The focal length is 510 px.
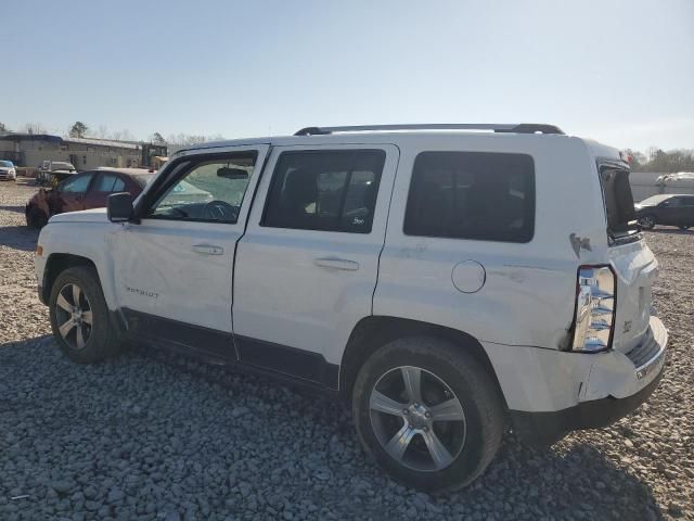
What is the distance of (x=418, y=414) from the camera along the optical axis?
9.23ft

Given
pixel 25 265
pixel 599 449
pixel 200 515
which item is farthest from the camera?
pixel 25 265

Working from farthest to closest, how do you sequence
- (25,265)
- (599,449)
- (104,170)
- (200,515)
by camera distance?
1. (104,170)
2. (25,265)
3. (599,449)
4. (200,515)

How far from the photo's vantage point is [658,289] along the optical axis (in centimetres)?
859

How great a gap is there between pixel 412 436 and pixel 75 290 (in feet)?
10.6

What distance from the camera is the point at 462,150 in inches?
108

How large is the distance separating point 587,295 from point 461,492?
1.33 meters

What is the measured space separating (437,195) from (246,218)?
1324 millimetres

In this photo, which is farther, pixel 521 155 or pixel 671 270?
pixel 671 270

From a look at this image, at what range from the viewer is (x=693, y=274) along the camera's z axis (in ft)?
33.9

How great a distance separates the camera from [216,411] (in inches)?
144

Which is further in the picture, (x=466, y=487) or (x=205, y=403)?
(x=205, y=403)

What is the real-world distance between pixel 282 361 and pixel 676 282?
28.9 ft

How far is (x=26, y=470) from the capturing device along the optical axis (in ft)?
9.39

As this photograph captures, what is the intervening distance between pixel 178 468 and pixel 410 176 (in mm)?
2157

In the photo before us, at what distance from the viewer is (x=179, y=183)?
4.00 m

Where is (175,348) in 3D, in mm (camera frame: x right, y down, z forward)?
(-1304, 671, 3848)

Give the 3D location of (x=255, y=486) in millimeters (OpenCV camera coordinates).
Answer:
(-510, 1260, 2824)

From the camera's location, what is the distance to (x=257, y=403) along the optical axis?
12.5 ft

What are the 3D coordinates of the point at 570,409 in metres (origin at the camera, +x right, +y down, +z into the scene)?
(1.09, 0.73, 2.47)

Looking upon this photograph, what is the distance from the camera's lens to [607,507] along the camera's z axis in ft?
9.12

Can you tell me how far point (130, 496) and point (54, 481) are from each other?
0.46 meters

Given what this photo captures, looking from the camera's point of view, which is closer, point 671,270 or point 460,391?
point 460,391
